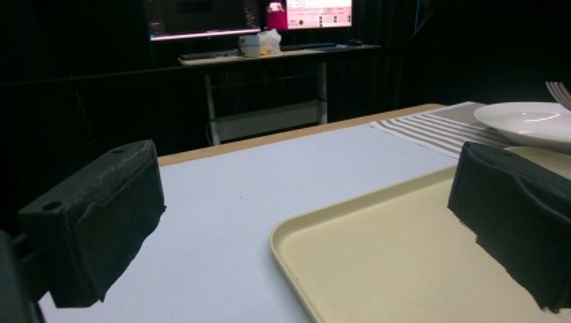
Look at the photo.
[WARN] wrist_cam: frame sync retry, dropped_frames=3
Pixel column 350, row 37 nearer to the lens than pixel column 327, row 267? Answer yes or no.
No
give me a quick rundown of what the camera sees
Two dark gripper fingers frame a table with a white surface, holding a tray, a plate and a striped cloth or mat. Behind it, in a dark area, there's a desk with lit screens and a few small items on it.
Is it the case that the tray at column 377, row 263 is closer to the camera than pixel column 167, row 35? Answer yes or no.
Yes
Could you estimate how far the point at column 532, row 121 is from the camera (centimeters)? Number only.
48.6
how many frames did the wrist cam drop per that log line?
The log shows 3 dropped frames.
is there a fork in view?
Yes, part of a fork shows at the right edge.
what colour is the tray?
The tray is a pale cream or beige.
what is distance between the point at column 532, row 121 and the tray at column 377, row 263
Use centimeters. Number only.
45.0
